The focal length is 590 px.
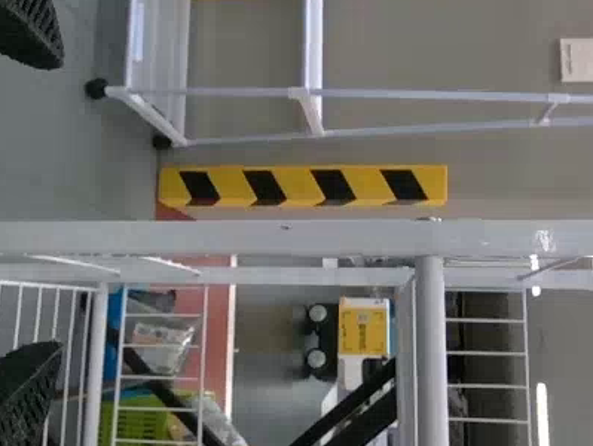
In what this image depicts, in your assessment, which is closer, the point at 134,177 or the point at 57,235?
the point at 57,235

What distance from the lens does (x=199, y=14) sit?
171.7cm

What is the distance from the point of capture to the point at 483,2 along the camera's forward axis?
5.196 feet

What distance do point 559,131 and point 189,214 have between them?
40.89 inches

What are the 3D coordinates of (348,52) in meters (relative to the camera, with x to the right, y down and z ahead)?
(0.146, -0.478, 1.623)

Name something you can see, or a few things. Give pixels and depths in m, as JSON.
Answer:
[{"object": "square white plate", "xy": [586, 60], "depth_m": 1.512}, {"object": "beige-grey wall", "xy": [514, 31], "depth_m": 1.555}]

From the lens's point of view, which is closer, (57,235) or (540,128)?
(57,235)

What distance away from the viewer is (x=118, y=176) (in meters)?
1.523

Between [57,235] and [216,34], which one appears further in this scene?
[216,34]

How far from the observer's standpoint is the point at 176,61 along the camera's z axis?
5.354ft

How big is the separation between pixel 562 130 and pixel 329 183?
61.4 centimetres

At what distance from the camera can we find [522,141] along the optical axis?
1505 mm

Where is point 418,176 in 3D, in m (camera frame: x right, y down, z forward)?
(0.319, -0.124, 1.532)

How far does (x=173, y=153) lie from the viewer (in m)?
1.655

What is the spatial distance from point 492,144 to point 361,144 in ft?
1.111

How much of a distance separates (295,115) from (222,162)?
0.794ft

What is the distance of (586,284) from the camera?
1.528 ft

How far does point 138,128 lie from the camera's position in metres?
1.634
